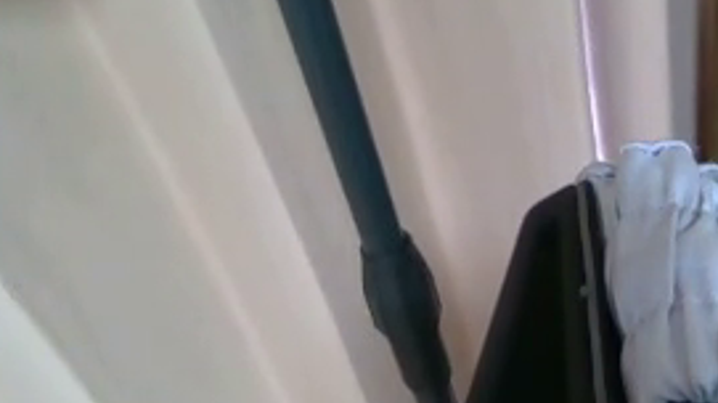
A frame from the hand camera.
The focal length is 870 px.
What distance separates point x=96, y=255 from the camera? From the lens, point x=96, y=255 is about 602 mm away.
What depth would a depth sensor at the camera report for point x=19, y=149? From the lens, point x=19, y=149 is about 542 mm away.
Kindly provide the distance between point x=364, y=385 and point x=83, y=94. The direct distance between point x=364, y=385 and point x=83, y=94 works out to 292 mm.
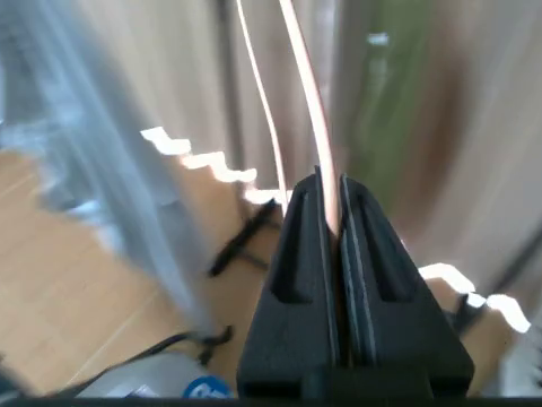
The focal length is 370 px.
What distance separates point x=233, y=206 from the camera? From the lens, point x=233, y=206 is about 1315 mm away.
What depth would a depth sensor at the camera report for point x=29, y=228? From the lens, point x=29, y=228 is about 1489 mm away.
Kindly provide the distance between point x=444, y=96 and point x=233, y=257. The direct distance between point x=444, y=96 and point x=233, y=257 works out to 776 mm.
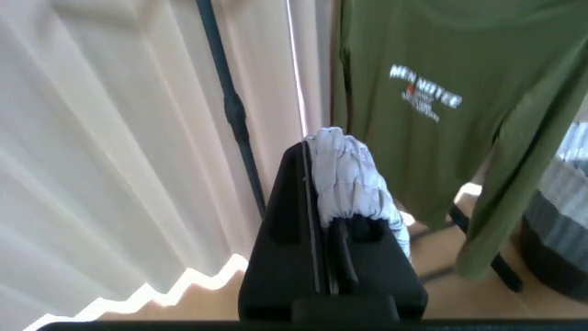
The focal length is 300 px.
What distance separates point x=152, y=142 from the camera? From the lens, point x=152, y=142 is about 686 mm away.
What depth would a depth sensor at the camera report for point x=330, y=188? From the lens, point x=330, y=188 is about 97 mm away.
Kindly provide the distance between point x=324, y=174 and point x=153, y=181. The direct distance between point x=324, y=174 and point x=153, y=181 works out to 742 mm.
